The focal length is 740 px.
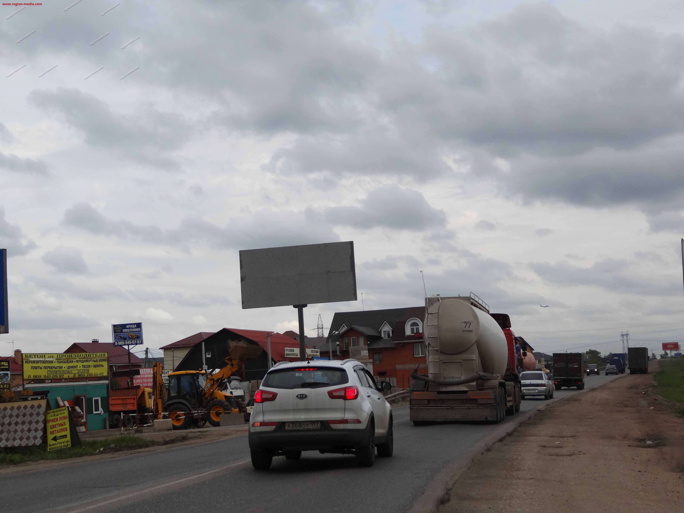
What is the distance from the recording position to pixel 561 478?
10539 mm

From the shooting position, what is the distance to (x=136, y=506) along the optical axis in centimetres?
871

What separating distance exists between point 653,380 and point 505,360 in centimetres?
4497

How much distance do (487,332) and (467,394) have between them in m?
2.25

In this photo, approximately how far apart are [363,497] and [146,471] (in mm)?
5602

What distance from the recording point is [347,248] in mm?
36125

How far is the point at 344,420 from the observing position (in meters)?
11.1

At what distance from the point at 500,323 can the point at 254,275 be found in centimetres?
1433

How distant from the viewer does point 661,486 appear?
32.7 ft

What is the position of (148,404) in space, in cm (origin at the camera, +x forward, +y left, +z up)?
(4081, 1072, -824)

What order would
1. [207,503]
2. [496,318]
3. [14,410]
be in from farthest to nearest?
1. [496,318]
2. [14,410]
3. [207,503]

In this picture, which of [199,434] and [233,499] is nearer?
[233,499]

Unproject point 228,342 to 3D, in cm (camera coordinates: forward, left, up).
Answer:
(3103, 478, -361)

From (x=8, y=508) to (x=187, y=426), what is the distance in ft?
70.6

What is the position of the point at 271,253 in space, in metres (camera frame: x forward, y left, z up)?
(36.91, 3.53, 0.18)

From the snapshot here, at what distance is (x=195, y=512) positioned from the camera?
26.8 feet

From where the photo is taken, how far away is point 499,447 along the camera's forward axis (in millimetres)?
15086

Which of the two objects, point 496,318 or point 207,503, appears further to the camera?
point 496,318

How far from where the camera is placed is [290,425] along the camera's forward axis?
1116cm

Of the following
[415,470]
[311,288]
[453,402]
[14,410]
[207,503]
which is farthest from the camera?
[311,288]

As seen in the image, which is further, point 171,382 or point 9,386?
point 171,382

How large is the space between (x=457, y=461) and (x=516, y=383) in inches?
621

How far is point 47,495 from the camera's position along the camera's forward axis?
1024 cm
